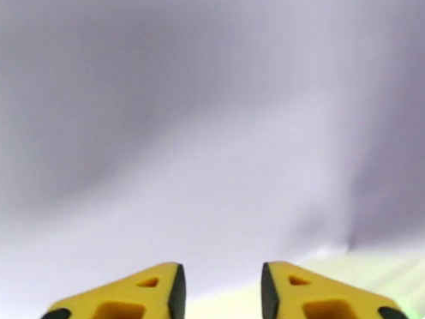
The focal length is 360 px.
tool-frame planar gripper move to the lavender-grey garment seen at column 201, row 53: Left by 0.6 centimetres / up by 4.5 centimetres.
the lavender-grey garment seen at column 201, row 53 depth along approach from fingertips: 5.8 centimetres.
